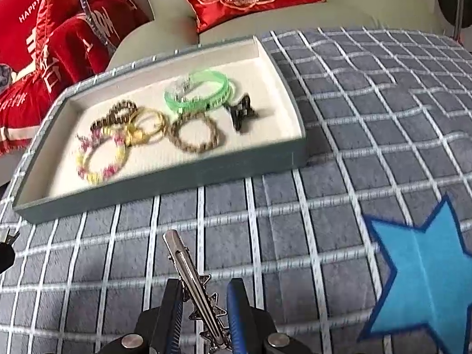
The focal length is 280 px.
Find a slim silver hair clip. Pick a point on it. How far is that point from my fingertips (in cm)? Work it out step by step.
Where the fingertips would meet: at (204, 295), depth ~ 12.9 cm
Slim silver hair clip: at (208, 312), depth ~ 12.4 cm
Forward = object depth - fingertip depth = 12.4 - 12.9 = -0.5 cm
Right of the fingertips ~ 0.2 cm
Down from the fingertips ~ 0.7 cm
Total distance = sqrt(forward**2 + right**2 + down**2) = sqrt((-0.5)**2 + 0.2**2 + 0.7**2) = 0.9 cm
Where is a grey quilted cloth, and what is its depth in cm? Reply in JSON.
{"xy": [408, 122], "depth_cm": 20.4}
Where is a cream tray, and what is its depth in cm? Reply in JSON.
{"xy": [272, 142], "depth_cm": 18.8}
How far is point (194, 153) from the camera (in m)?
0.249
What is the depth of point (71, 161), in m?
0.307
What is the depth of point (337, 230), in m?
0.176
